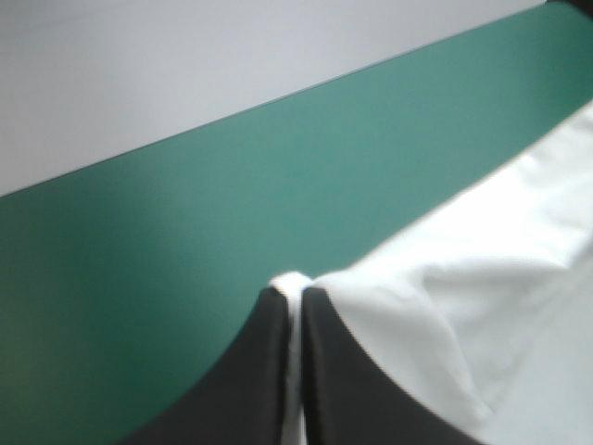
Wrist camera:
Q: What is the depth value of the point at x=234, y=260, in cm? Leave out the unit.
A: 53.6
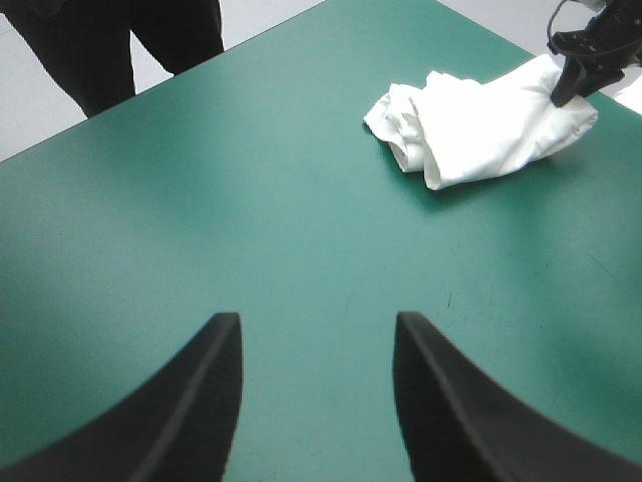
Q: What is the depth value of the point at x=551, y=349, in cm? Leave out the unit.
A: 50.7
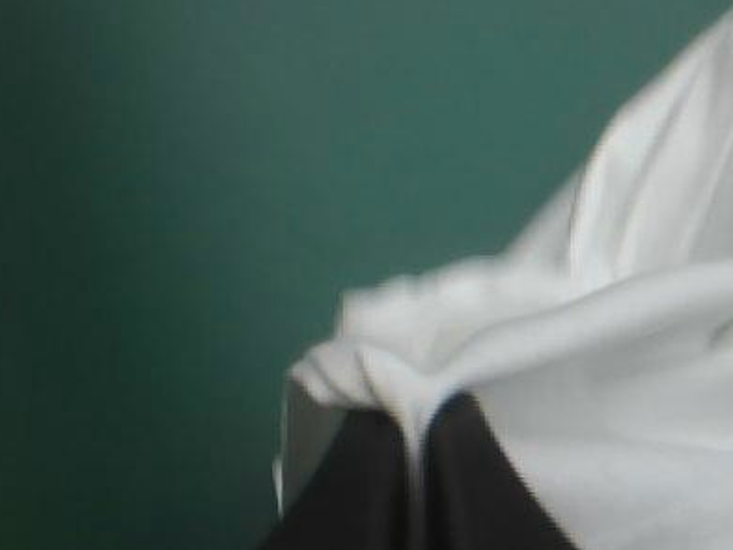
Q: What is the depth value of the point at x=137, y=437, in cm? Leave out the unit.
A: 45.7
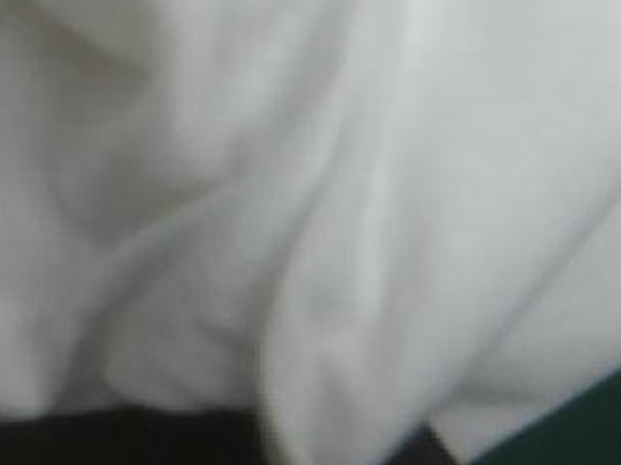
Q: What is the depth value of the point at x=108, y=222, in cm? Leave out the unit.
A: 9.5
